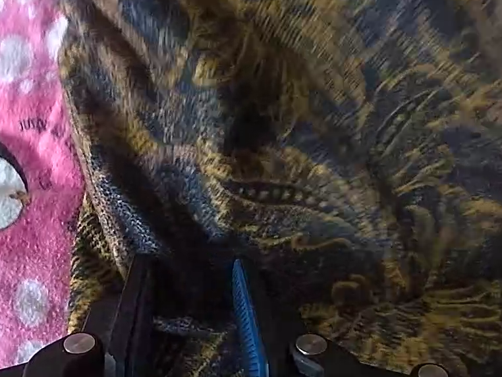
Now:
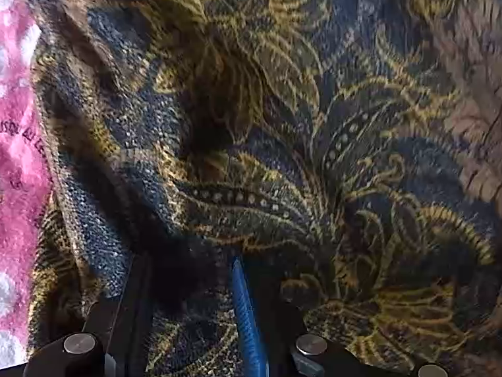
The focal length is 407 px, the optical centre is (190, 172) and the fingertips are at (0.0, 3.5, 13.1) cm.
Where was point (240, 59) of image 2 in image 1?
[281, 48]
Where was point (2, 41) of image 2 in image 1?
[26, 35]
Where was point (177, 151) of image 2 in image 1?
[221, 147]
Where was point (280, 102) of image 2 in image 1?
[324, 93]
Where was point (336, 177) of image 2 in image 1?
[385, 171]
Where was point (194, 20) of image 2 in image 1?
[232, 8]
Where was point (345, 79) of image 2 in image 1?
[390, 67]
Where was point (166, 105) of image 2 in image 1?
[206, 98]
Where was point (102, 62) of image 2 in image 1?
[135, 53]
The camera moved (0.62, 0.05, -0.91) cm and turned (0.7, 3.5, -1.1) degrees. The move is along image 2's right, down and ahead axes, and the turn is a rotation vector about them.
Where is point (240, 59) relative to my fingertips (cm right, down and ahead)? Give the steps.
In image 1: (281, 48)
Lens distortion: too large to triangulate
Estimated depth ≈ 15.4 cm
Right of the camera ≈ 2.0 cm
Down from the camera ≈ -4.4 cm
Offset = (right, down, depth) − fingertips = (2.0, -4.4, 15.4) − (0.0, 3.5, 13.1) = (2.0, -7.9, 2.3) cm
Between the fingers? no
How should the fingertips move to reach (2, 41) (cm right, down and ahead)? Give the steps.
In image 1: (26, 35)
Lens distortion: too large to triangulate
Estimated depth ≈ 16.7 cm
Right of the camera ≈ -8.7 cm
Down from the camera ≈ -6.1 cm
Offset = (right, down, depth) − fingertips = (-8.7, -6.1, 16.7) − (0.0, 3.5, 13.1) = (-8.7, -9.6, 3.6) cm
Between the fingers? no
